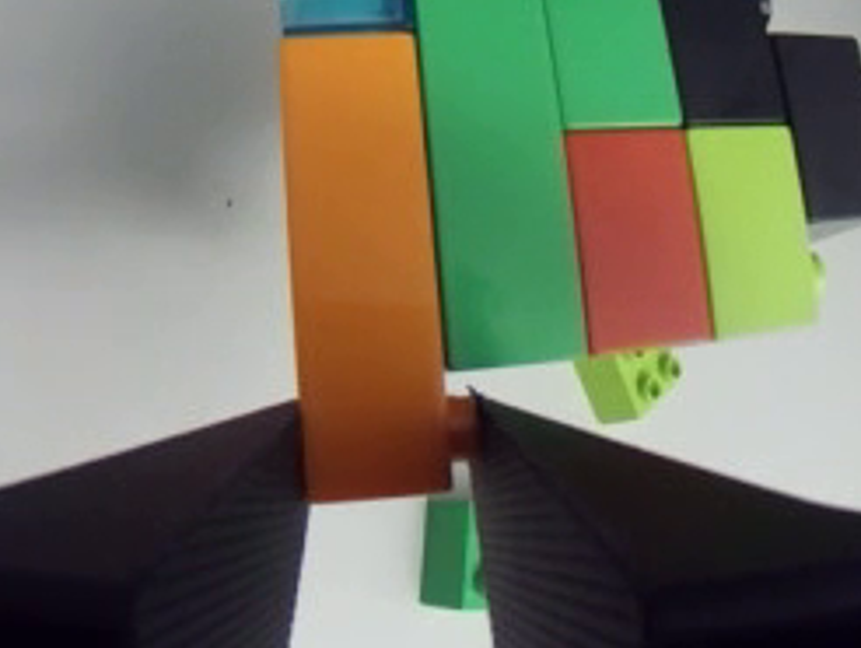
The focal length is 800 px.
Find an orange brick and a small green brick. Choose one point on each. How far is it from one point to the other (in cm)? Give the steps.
Orange brick: pixel (358, 215), depth ≈ 10.4 cm
Small green brick: pixel (764, 267), depth ≈ 10.7 cm
Offset across the image ≈ 5.8 cm
Depth offset = 10.7 - 10.4 = 0.3 cm
Distance = √(offset across the image² + depth offset²) = √(5.8² + 0.3²) = 5.8 cm
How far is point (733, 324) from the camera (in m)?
0.105
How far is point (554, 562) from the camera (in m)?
0.062
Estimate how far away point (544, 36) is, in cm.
11.1
